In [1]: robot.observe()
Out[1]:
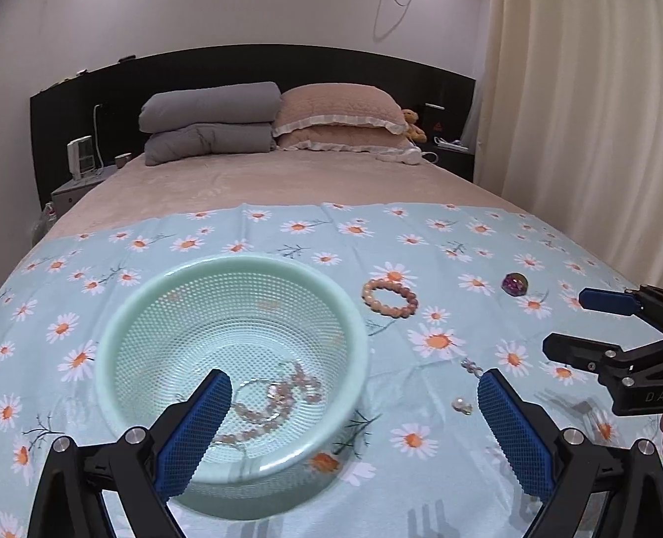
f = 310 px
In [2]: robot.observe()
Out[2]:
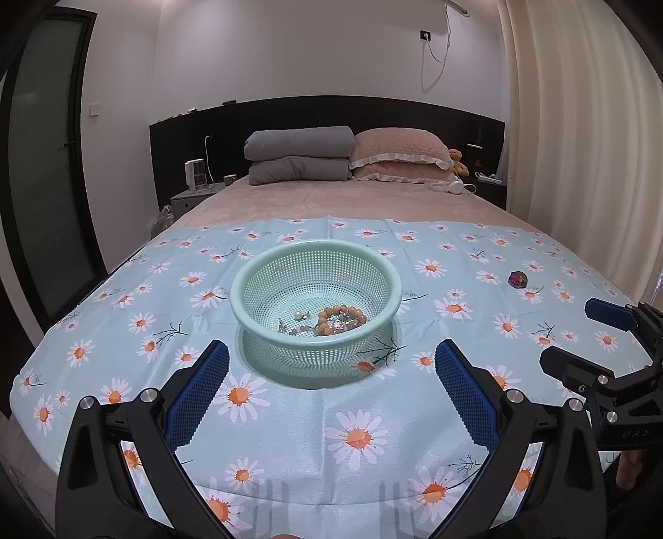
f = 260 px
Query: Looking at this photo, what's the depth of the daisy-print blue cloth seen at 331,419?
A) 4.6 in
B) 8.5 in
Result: B
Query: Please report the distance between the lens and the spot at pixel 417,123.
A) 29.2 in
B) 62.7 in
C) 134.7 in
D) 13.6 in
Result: B
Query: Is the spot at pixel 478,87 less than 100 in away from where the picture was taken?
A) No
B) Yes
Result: B
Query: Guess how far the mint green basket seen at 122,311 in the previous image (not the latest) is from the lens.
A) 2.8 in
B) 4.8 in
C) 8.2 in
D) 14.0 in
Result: C
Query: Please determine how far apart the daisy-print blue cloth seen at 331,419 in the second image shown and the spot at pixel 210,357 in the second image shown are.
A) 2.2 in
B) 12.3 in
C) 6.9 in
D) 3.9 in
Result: C
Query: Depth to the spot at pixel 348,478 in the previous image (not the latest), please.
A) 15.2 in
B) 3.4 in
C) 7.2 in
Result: C
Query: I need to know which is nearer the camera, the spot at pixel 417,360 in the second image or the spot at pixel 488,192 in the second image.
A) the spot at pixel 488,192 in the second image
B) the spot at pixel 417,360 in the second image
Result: B
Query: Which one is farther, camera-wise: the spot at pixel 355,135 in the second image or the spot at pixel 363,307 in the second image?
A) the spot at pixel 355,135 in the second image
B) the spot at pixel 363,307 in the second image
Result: A
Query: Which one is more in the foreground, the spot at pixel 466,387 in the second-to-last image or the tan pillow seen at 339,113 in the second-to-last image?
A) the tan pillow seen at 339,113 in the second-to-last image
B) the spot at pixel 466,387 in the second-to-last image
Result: B
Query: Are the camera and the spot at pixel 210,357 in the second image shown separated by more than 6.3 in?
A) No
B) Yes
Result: A
